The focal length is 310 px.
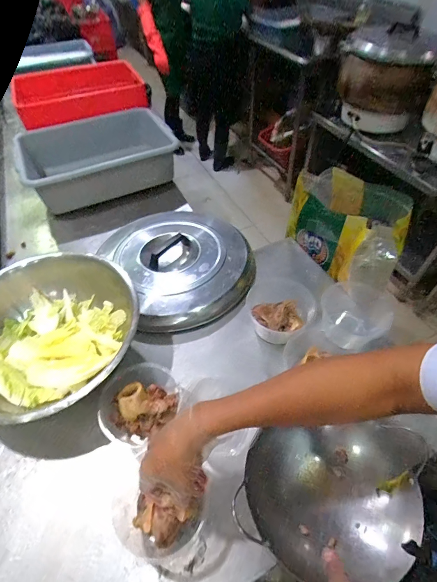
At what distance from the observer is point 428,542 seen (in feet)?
1.22

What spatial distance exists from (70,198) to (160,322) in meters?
0.57

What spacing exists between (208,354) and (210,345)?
0.02 m

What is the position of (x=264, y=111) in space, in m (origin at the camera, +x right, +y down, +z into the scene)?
(0.256, -1.004, 1.746)

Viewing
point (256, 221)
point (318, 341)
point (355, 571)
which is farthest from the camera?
point (256, 221)

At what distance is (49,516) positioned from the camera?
1.718 feet

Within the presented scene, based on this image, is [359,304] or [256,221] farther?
[256,221]

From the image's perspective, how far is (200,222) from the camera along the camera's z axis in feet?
3.00

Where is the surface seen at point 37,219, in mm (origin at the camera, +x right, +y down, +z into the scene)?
(-591, -235, 1023)

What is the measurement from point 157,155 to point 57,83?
0.51 metres

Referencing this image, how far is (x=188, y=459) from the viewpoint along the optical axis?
14.91 inches

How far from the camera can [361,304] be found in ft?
2.45

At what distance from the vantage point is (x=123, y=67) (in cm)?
118.7

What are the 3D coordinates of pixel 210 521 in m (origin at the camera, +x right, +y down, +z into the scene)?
(-0.014, 0.372, 0.505)

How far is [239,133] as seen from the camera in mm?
2458

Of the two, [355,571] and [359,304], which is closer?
[355,571]

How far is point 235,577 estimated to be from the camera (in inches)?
19.00

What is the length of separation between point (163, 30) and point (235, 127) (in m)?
0.77

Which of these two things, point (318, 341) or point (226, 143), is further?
point (226, 143)

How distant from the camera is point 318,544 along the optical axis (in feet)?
1.55

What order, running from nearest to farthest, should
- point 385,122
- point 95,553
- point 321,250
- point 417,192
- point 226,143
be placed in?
point 95,553 < point 321,250 < point 417,192 < point 385,122 < point 226,143

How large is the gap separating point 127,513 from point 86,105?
125.2 centimetres

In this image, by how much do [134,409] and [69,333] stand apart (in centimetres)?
22.2
